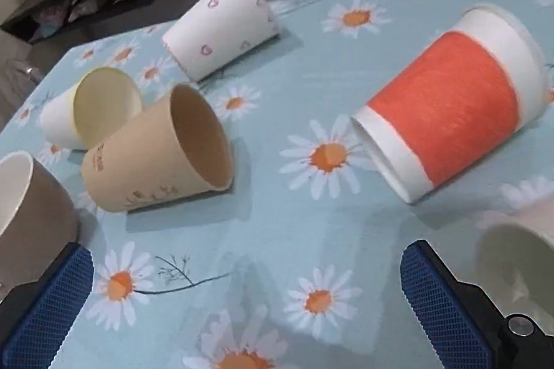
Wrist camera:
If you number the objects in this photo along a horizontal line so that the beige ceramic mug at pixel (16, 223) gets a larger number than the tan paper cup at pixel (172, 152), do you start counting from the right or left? right
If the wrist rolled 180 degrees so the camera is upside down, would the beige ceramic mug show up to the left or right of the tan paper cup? right
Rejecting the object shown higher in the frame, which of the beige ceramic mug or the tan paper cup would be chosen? the beige ceramic mug
